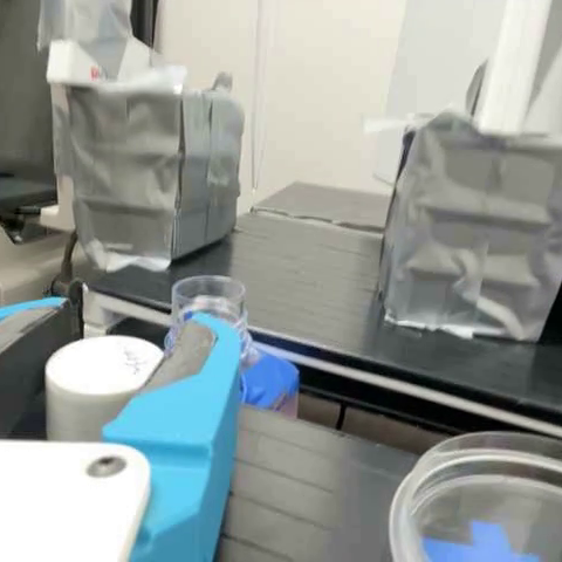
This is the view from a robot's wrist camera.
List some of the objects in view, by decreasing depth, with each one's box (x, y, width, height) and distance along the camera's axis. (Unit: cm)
1. gray tape-covered box: [49, 40, 195, 229]; 33.9 cm
2. blue object: [241, 352, 59, 58]; 24.5 cm

